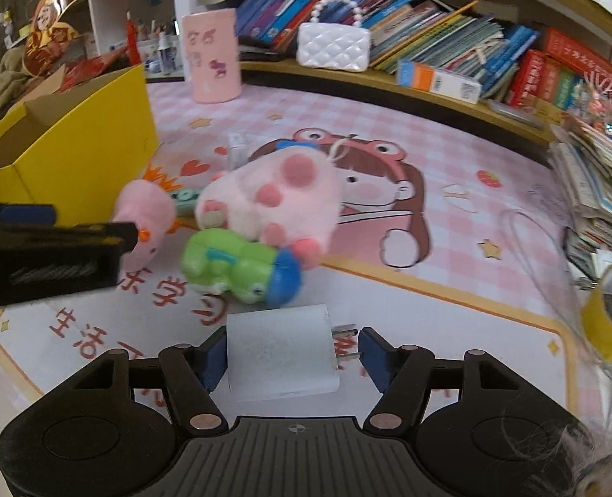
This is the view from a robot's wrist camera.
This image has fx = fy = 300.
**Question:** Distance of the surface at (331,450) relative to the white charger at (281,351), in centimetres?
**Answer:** about 7.4 cm

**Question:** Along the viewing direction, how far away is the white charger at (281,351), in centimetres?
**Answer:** about 11.9 cm

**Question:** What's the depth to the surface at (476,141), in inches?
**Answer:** about 16.2 in

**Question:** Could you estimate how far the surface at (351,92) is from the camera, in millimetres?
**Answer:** about 496 mm

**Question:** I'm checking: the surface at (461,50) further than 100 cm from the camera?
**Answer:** nope

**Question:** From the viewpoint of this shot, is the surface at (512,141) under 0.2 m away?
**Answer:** nope

